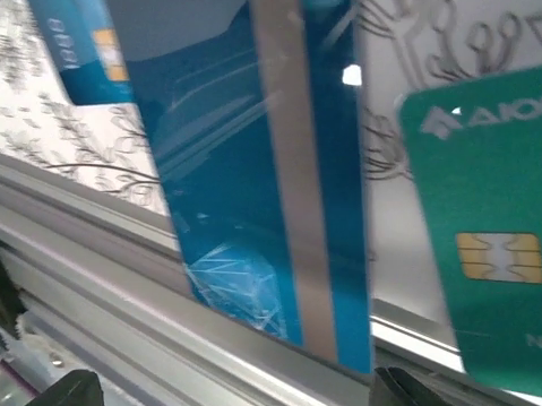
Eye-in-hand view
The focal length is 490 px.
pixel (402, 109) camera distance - 71 mm
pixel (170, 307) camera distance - 147 mm
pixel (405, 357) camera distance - 97 mm
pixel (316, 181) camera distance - 87 mm
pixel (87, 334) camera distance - 202 mm
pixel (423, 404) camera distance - 76 mm
